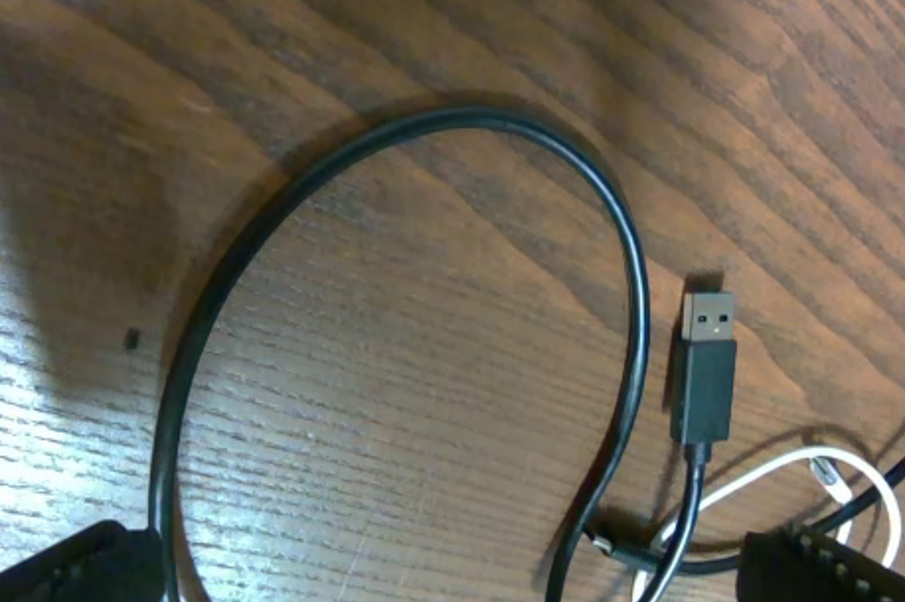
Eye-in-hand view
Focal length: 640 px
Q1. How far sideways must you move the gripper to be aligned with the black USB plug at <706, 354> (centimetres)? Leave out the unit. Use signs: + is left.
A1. -6.5

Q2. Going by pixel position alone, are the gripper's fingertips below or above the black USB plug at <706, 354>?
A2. below

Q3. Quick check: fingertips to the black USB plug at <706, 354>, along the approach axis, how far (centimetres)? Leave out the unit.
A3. 7.5

